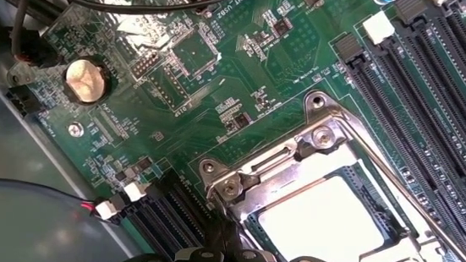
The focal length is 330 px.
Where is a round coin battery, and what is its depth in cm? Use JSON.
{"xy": [86, 80], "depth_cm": 15.4}
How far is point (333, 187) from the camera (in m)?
0.14
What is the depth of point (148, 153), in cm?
16.5
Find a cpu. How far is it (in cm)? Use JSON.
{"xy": [330, 219], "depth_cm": 14.3}
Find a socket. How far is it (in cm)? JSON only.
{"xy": [314, 125], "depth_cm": 13.5}
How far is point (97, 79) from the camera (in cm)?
15.2
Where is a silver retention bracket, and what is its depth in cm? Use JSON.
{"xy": [259, 167], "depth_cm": 14.6}
